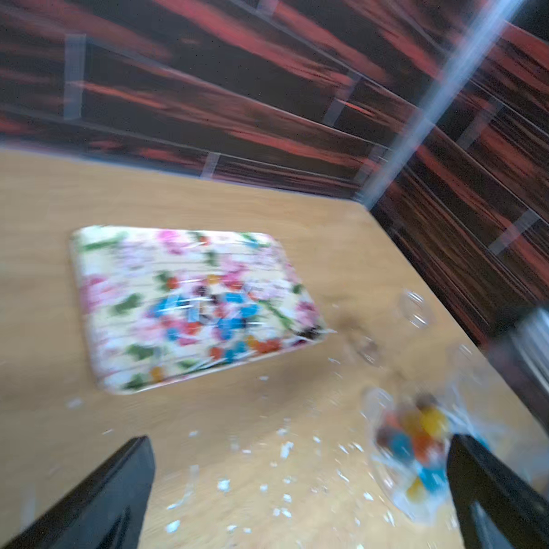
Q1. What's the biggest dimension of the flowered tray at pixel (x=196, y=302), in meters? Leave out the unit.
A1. 0.300

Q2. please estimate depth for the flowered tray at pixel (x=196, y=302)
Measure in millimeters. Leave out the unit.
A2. 392

